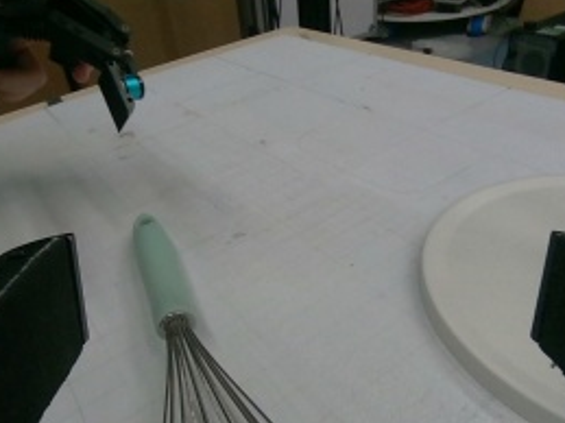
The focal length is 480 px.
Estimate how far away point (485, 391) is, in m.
0.211
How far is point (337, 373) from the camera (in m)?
0.229
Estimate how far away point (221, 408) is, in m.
0.221
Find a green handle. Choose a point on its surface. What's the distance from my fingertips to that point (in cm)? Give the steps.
Where the fingertips would meet: pixel (294, 258), depth: about 11.2 cm
Green handle: pixel (169, 291), depth: about 25.5 cm
Ahead = object depth - fingertip depth = 25.5 - 11.2 = 14.3 cm
Right of the fingertips: about -5.6 cm
Down from the fingertips: about 2.6 cm
Straight-line distance = sqrt(ahead^2 + right^2 + down^2) = sqrt(14.3^2 + (-5.6)^2 + 2.6^2) = 15.6 cm
